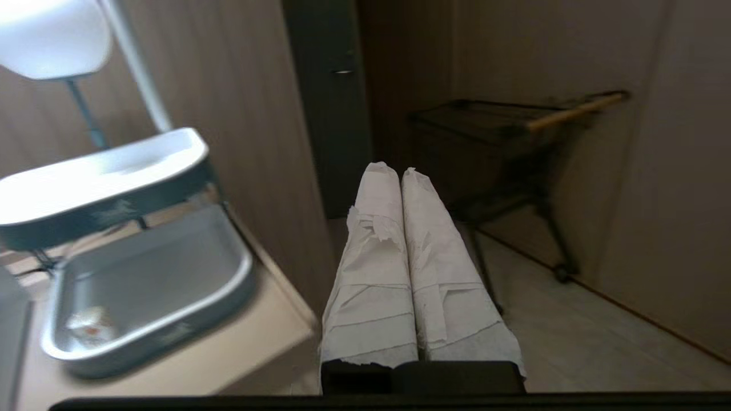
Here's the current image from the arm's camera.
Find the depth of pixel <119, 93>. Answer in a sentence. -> From the lens, pixel <119, 93> is about 0.906 m away.
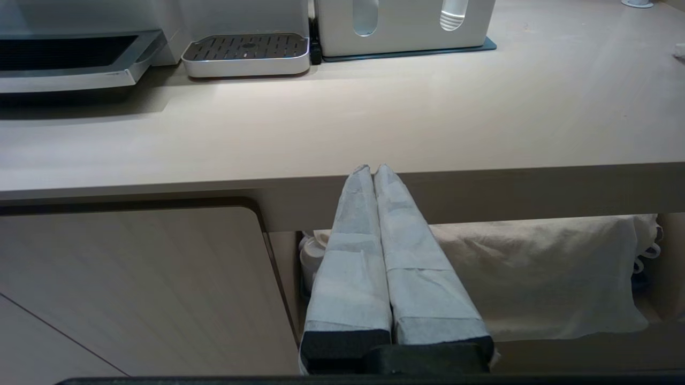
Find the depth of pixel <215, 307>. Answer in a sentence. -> From the lens, pixel <215, 307> is about 0.564 m away.
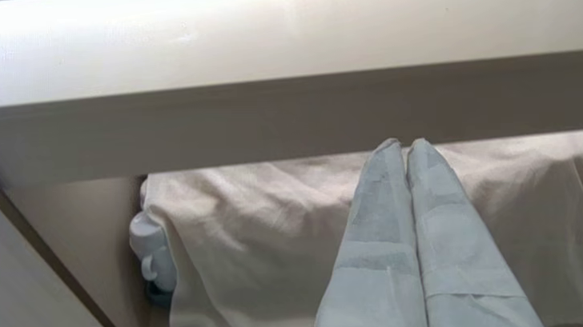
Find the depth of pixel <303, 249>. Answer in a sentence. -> From the lens, pixel <303, 249> is about 0.789 m away.
